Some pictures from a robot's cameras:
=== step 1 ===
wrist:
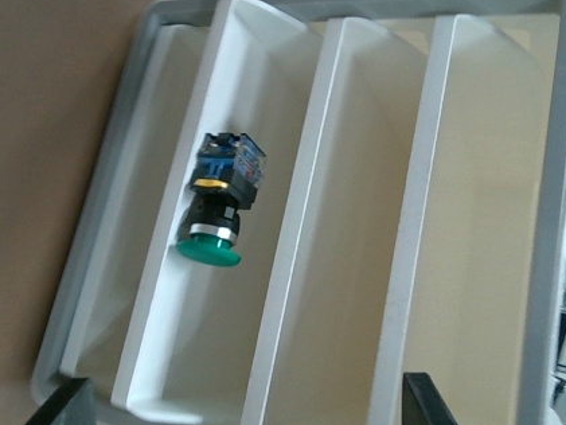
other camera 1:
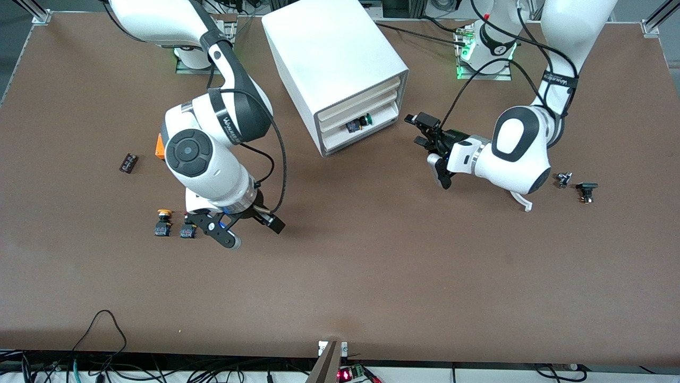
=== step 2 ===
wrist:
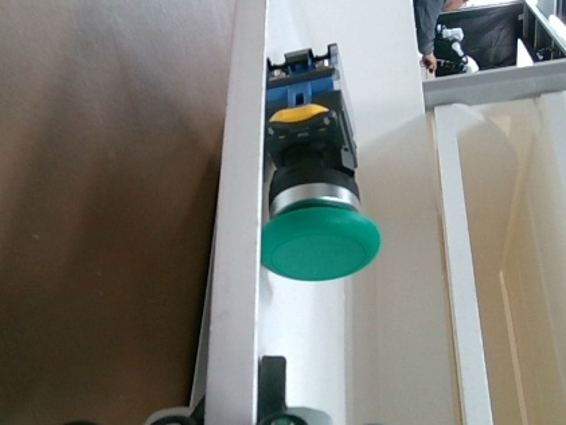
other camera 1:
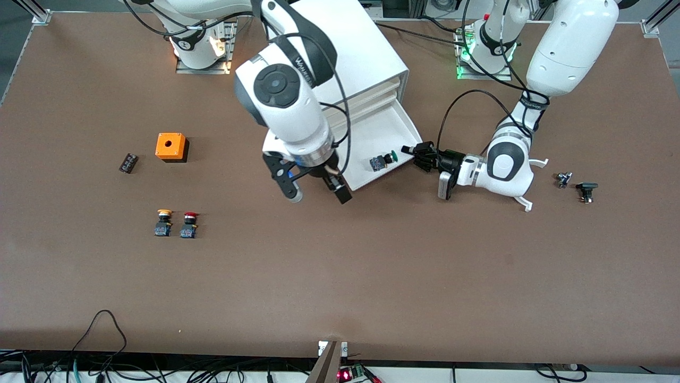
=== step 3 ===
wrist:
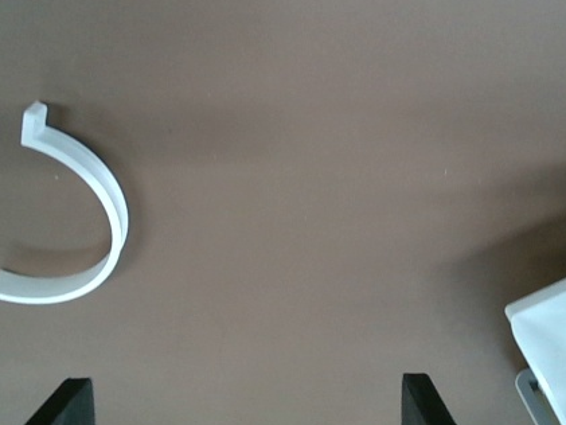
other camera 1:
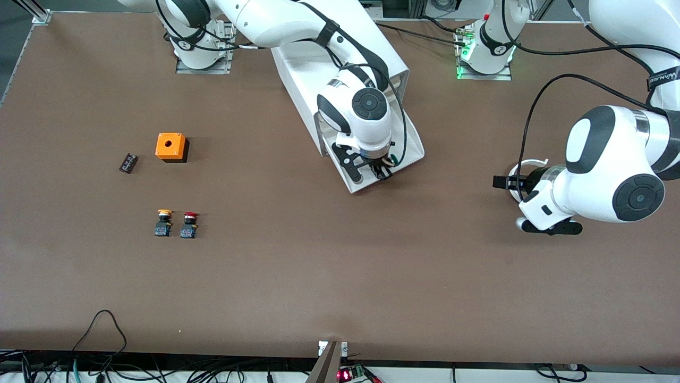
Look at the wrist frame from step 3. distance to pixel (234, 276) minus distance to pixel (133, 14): 12.2 centimetres
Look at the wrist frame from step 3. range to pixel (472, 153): 40.4 centimetres
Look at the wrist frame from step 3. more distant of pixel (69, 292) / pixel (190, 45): pixel (69, 292)
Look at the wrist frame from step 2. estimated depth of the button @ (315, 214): 15.1 centimetres
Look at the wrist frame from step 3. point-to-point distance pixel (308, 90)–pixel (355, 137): 5.2 centimetres
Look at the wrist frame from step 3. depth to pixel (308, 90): 37.3 centimetres
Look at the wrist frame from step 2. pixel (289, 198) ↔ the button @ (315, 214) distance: 1.0 centimetres
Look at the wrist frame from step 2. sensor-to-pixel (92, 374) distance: 21.8 centimetres
